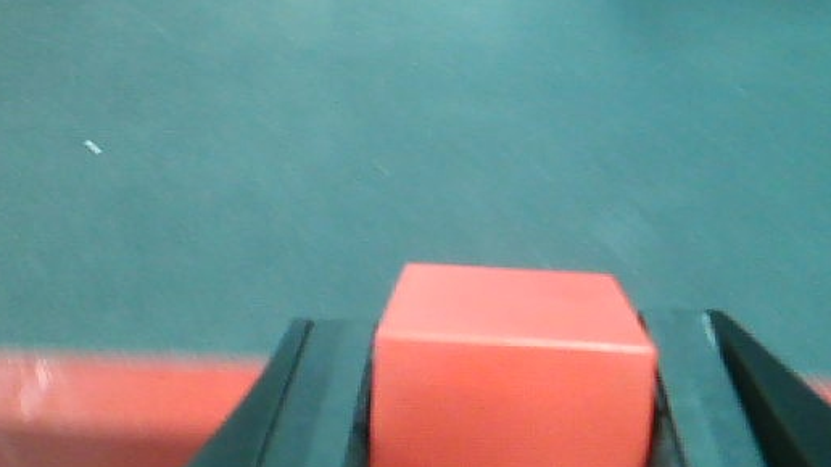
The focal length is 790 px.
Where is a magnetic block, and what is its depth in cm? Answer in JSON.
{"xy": [514, 376], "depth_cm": 9.1}
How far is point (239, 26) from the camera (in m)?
0.62
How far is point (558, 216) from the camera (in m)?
0.46
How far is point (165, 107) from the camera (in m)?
0.54
